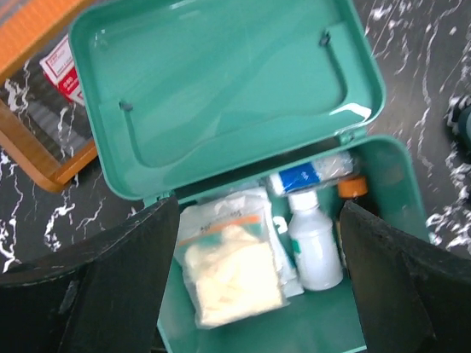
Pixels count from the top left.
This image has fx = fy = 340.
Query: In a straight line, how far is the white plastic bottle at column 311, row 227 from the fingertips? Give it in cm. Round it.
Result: Approximately 19 cm.
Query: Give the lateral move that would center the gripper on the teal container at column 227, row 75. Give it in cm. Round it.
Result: Maybe 3 cm to the left.
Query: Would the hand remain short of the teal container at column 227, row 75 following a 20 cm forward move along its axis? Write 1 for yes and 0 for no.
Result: 0
